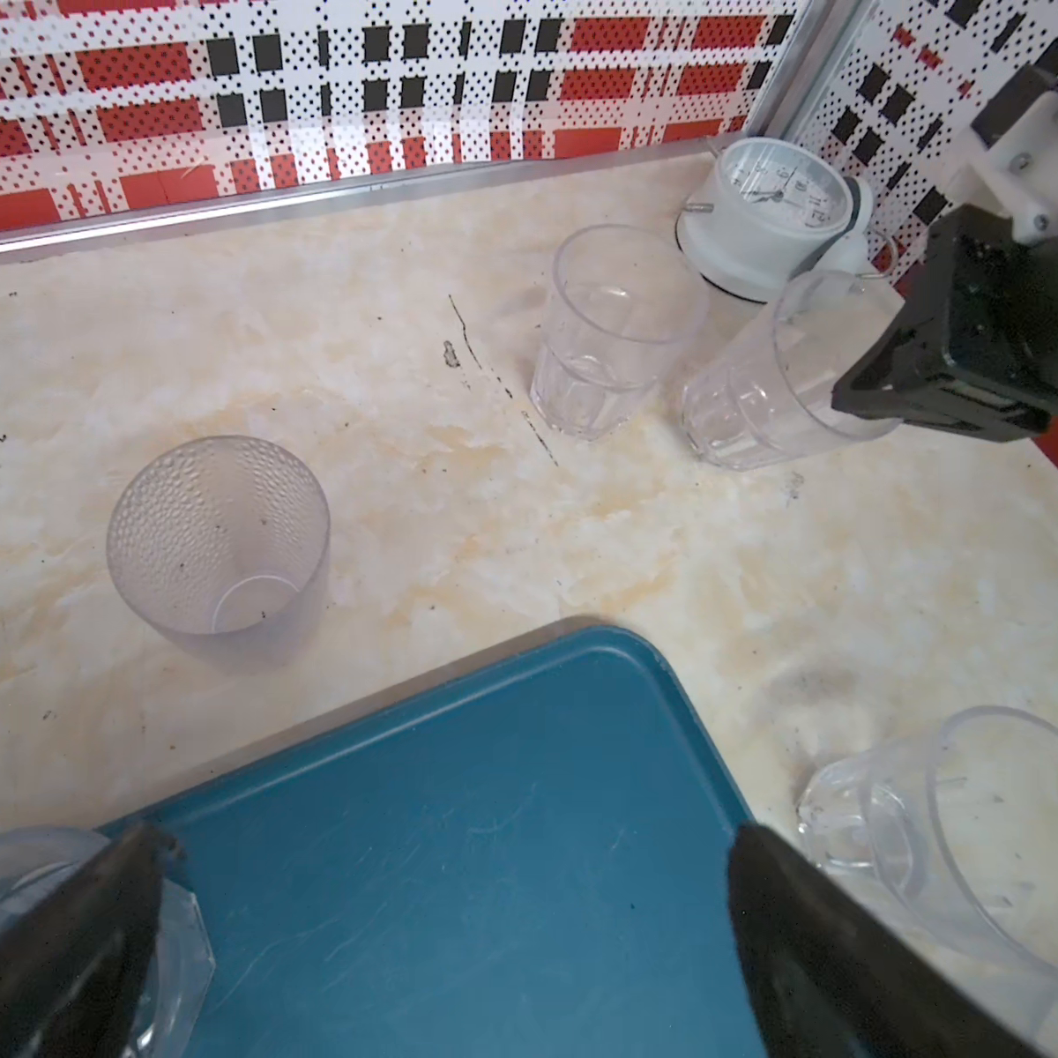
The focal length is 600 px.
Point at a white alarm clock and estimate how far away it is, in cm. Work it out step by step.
Position in the image: (777, 211)
Edge pixels: (702, 183), (852, 271)
Apparent size = sqrt((852 - 702)^2 + (271 - 183)^2) = 174 px
Actual size ≈ 12.1 cm
Distance from the camera = focal length * actual size / apparent size = 600 * 12.1 / 174 = 41.7 cm
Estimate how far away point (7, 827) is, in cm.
25.1
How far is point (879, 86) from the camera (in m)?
0.51
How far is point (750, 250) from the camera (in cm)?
43.5
